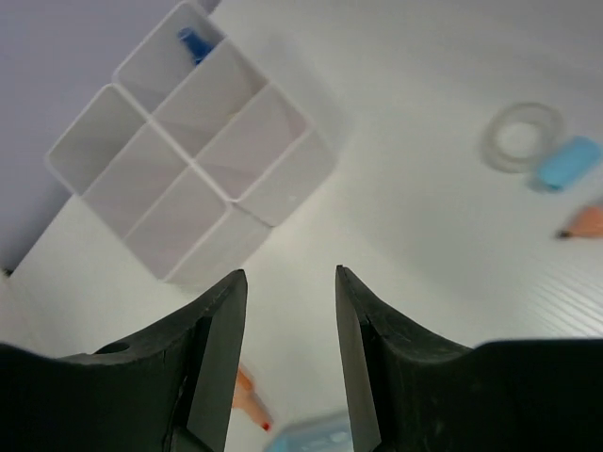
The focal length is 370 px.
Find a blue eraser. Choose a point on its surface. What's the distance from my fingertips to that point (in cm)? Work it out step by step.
Where the fingertips would meet: at (290, 277), depth ≈ 14.9 cm
Blue eraser: at (569, 161), depth ≈ 26.5 cm
Forward = object depth - fingertip depth = 26.5 - 14.9 = 11.6 cm
Right of the fingertips ≈ 19.7 cm
Down from the fingertips ≈ -6.8 cm
Distance = sqrt(forward^2 + right^2 + down^2) = sqrt(11.6^2 + 19.7^2 + (-6.8)^2) = 23.9 cm
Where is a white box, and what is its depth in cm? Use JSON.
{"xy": [267, 206], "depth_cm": 32.6}
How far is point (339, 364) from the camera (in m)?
0.30
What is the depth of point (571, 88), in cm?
28.8
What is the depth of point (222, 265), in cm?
34.3
